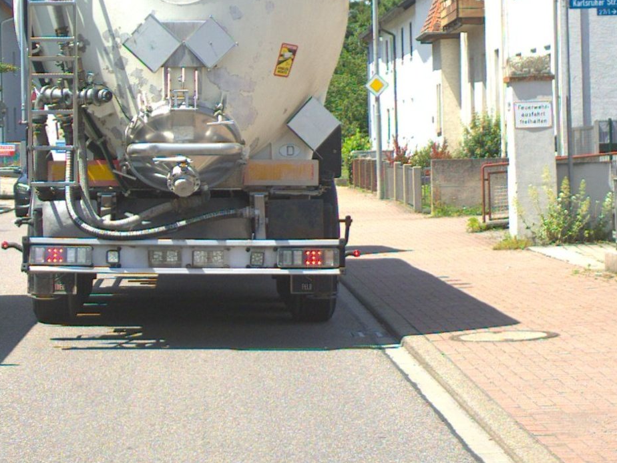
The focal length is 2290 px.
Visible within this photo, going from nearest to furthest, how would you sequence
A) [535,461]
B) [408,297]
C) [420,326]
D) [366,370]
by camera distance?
[535,461] < [366,370] < [420,326] < [408,297]

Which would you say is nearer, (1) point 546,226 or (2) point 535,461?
(2) point 535,461

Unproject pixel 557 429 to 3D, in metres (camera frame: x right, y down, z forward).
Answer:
(1.26, 1.00, 11.72)

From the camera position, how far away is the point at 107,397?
13341 mm

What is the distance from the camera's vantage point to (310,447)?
11.3m

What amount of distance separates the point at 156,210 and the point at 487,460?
6.35 m

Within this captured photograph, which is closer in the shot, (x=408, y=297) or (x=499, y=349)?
(x=499, y=349)

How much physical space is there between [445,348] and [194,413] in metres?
3.75

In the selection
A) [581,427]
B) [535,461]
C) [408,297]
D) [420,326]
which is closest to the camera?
[535,461]

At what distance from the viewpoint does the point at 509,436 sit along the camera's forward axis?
1177 cm

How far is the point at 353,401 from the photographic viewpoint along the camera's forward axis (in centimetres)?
1325

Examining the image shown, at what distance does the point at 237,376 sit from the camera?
1478 cm

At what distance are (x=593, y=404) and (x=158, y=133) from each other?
467cm

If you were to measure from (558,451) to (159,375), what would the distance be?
14.3ft

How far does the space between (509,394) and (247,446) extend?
239 cm

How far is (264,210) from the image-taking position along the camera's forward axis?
16432mm

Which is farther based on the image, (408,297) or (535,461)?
(408,297)

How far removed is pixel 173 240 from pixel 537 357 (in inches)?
108

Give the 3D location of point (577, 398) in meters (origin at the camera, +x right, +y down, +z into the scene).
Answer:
(1.51, 0.93, 12.96)

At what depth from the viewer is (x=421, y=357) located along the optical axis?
16130mm

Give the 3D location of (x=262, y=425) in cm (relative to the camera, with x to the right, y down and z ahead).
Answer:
(-25, 102, 1216)

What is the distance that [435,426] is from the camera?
40.1 ft

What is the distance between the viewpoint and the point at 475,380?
1409 centimetres
